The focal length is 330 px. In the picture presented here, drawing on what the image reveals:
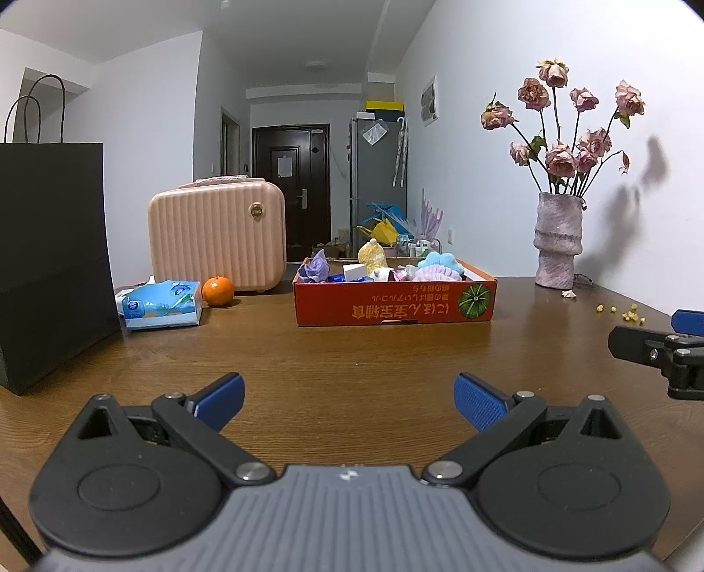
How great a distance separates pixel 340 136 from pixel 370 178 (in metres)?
1.94

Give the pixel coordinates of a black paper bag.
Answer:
(49, 260)

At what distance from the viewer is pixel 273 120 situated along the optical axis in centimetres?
442.5

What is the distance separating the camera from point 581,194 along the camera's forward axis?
0.66 metres

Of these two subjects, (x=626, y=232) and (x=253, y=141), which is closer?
(x=626, y=232)

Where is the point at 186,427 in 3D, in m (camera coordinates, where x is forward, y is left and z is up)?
(0.073, 0.043, -0.035)

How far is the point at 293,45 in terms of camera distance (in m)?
2.81

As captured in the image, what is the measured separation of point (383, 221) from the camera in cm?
292.0

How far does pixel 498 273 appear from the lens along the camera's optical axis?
58.61 inches

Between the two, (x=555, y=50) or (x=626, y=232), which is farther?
(x=555, y=50)

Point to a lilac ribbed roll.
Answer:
[436,274]

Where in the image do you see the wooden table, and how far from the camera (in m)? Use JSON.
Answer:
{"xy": [352, 357], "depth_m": 0.416}

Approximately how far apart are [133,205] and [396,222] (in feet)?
8.12

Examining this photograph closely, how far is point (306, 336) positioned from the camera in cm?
48.0

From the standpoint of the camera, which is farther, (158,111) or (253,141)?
(253,141)

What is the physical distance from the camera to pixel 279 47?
2.83 m

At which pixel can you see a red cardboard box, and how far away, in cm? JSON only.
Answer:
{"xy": [394, 304], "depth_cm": 51.1}

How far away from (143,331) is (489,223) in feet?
5.15

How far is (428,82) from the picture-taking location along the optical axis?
7.182 ft

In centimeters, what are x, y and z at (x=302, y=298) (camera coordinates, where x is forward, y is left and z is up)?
(50.3, 7.4, -0.6)

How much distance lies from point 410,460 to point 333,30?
11.787 ft

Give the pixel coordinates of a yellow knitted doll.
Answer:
(373,258)

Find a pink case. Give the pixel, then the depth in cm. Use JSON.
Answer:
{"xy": [218, 240], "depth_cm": 64.9}
